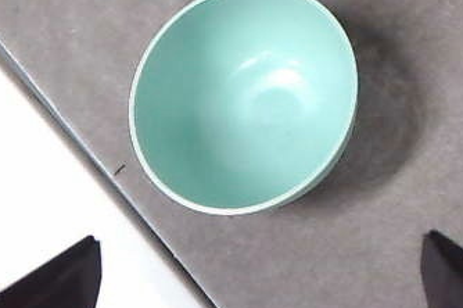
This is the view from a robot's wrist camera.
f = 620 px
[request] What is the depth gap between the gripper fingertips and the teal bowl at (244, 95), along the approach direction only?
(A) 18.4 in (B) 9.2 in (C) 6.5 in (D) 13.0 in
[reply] B
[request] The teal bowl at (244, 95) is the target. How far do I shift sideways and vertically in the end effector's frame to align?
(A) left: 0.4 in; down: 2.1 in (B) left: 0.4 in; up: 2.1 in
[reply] A
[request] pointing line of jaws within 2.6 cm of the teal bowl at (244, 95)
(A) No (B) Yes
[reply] A
